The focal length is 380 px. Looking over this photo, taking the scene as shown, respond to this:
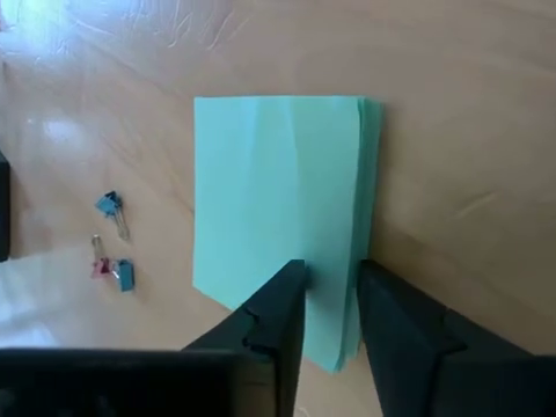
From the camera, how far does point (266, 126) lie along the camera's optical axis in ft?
0.382

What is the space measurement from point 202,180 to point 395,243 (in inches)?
3.08

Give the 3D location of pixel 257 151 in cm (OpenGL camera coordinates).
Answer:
(-0.6, 1.8, -12.0)

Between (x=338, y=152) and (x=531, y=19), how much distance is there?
0.164 feet

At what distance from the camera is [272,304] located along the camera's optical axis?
0.074 m

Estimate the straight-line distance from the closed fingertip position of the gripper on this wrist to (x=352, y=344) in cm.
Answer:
2.1

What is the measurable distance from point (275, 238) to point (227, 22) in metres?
0.076

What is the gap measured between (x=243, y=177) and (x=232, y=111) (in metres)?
0.023

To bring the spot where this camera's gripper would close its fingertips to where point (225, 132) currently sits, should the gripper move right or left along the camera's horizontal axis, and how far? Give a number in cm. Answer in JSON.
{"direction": "left", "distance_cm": 3.4}

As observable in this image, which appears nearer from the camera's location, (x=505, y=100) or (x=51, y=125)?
(x=505, y=100)

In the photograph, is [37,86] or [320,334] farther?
[37,86]

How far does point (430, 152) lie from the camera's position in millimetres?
90

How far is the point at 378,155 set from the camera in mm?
99

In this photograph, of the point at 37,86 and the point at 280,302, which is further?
the point at 37,86

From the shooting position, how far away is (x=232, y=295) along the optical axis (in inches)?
5.48

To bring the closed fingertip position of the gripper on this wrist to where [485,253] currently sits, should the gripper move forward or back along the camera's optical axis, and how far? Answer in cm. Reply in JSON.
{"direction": "back", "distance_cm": 2.4}

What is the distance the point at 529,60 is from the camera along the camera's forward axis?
0.074m

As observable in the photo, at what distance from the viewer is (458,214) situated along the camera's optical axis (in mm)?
87

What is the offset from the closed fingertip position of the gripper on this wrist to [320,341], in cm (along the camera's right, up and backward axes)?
(-0.3, -2.0, -0.4)

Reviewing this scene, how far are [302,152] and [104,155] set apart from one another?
14.0cm

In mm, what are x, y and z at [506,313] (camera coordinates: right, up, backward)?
(53, -24, -83)

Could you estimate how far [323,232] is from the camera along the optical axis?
106 millimetres

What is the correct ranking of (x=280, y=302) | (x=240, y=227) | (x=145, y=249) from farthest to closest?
(x=145, y=249) → (x=240, y=227) → (x=280, y=302)

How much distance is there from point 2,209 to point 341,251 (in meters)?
0.347

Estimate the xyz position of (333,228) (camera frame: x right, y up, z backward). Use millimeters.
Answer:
(15, -6, -104)

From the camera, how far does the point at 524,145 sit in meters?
0.076

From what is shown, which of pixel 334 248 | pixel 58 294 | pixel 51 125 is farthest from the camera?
pixel 58 294
